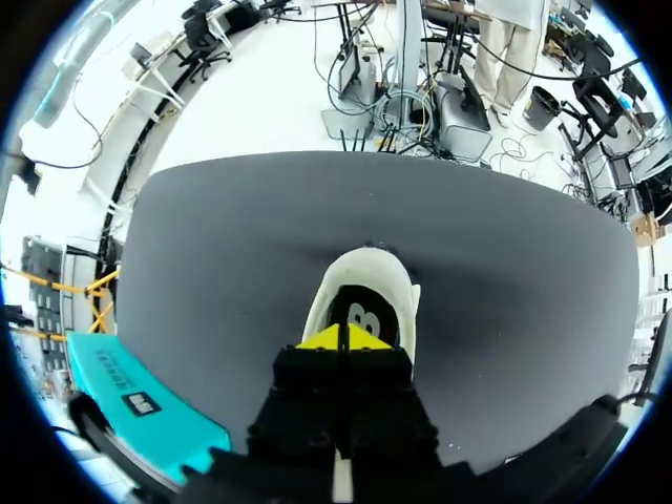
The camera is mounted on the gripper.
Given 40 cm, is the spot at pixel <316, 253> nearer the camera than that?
Yes
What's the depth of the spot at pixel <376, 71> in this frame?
97.0 cm
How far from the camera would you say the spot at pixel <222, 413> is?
20.9 cm
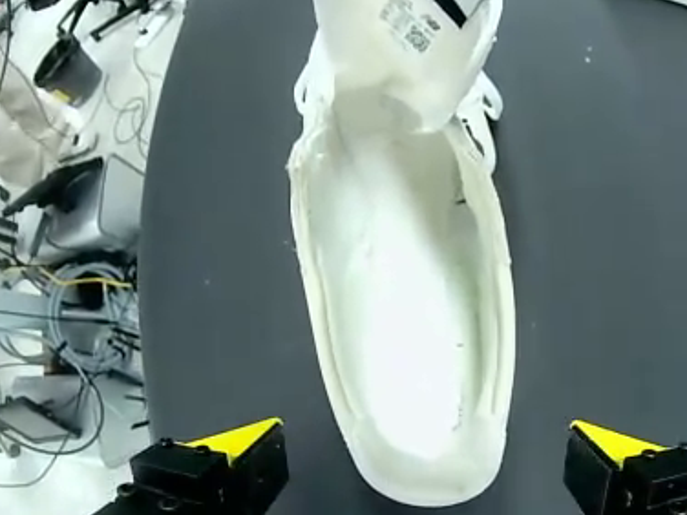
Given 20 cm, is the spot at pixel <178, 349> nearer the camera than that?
No
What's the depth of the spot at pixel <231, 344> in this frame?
23.3 cm
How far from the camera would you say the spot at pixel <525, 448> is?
18.7 cm
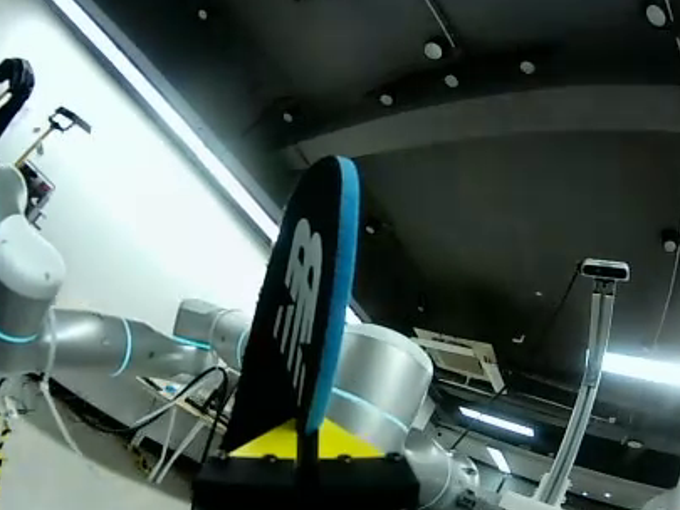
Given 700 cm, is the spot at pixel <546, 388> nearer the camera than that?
Yes
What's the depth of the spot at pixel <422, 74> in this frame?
214.6 cm
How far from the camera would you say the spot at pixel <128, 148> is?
252.0 cm
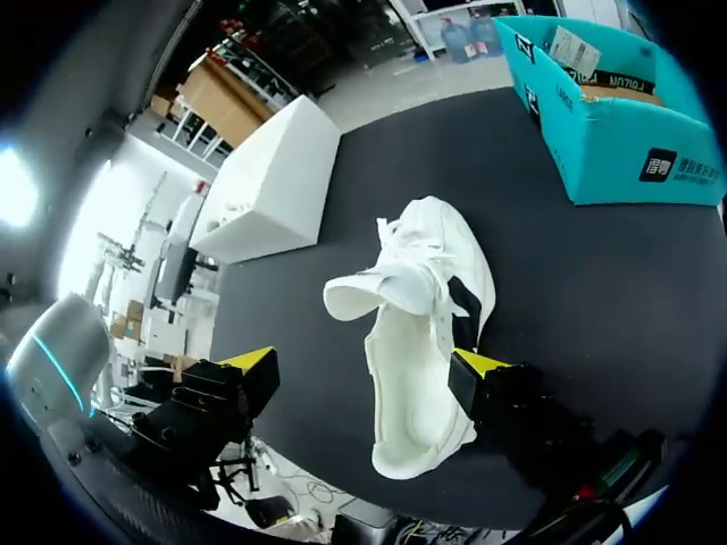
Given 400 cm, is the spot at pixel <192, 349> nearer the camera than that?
Yes
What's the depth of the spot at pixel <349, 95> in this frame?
232.7 cm
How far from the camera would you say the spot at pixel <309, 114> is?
41.7 cm
